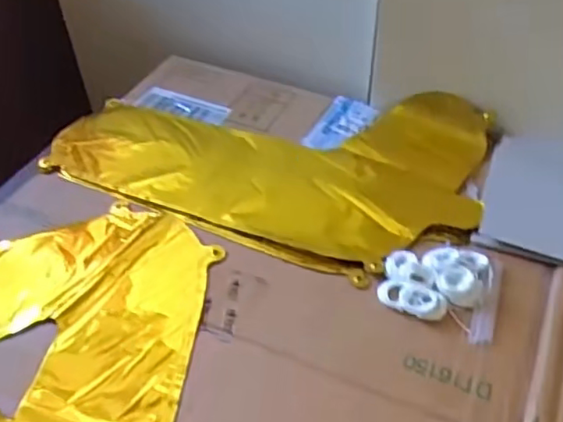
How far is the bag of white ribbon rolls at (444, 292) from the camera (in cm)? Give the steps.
Endpoints: (376, 294), (497, 294)
Actual size ≈ 9.5 cm
Apparent size = 497 - 376 = 121 px
Focal length ≈ 610 px
Distance from the camera = focal length * actual size / apparent size = 610 * 9.5 / 121 = 47.9 cm
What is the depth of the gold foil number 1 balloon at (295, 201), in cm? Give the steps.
Endpoints: (38, 161), (491, 149)
Actual size ≈ 44.2 cm
Apparent size = sqrt((491 - 38)^2 + (161 - 149)^2) = 453 px
Distance from the camera = focal length * actual size / apparent size = 610 * 44.2 / 453 = 59.5 cm
